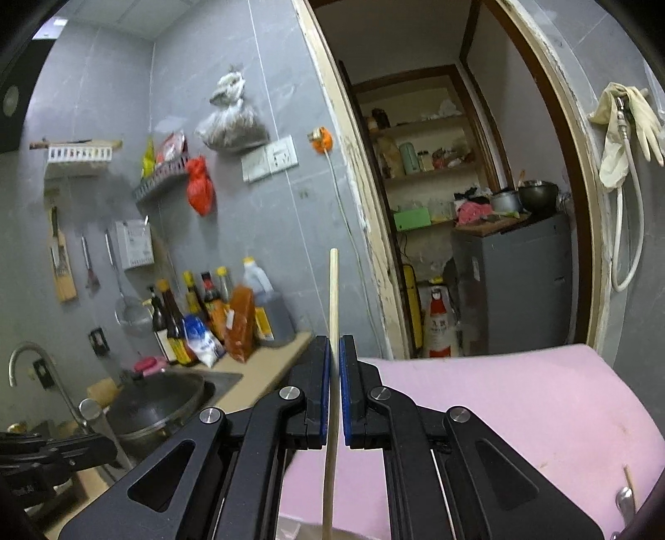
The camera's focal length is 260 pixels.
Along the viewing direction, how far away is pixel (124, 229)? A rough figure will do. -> 62cm
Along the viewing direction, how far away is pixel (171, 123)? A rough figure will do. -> 72cm
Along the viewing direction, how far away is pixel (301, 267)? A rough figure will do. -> 70cm
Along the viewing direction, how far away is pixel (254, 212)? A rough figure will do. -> 70cm
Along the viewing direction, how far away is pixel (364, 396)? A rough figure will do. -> 8cm
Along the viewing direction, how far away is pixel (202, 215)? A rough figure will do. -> 70cm
